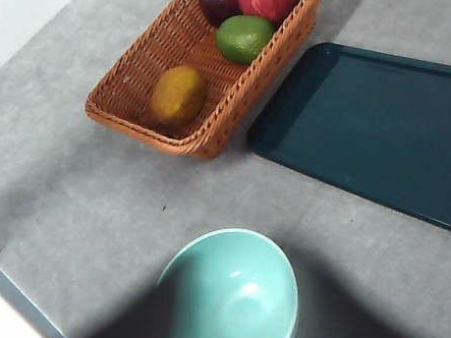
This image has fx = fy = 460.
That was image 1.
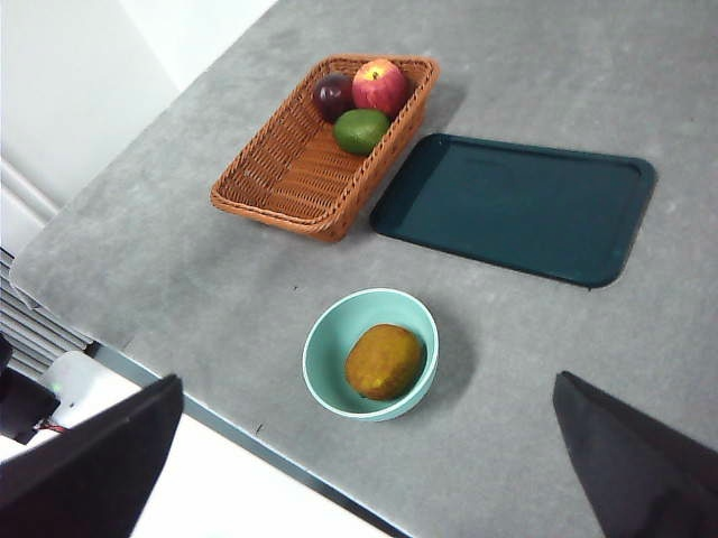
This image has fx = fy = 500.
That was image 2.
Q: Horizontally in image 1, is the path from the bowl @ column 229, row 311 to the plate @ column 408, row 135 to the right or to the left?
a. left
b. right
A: b
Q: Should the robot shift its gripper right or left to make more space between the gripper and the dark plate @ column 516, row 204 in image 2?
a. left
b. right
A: a
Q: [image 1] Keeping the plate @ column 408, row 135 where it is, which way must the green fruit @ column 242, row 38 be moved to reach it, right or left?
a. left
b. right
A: b
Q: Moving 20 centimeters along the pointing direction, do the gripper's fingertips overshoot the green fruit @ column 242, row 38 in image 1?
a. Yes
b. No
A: b
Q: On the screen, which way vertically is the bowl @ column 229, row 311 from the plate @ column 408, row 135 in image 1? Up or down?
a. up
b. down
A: b
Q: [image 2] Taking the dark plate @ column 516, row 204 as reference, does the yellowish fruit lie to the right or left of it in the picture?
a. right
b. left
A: b
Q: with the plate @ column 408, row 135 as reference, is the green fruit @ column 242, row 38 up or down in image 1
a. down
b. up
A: b
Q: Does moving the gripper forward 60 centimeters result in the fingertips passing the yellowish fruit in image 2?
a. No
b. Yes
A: b
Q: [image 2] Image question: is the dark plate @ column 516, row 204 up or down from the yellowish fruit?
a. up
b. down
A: a
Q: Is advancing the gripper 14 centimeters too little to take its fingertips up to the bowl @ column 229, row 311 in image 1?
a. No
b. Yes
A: b
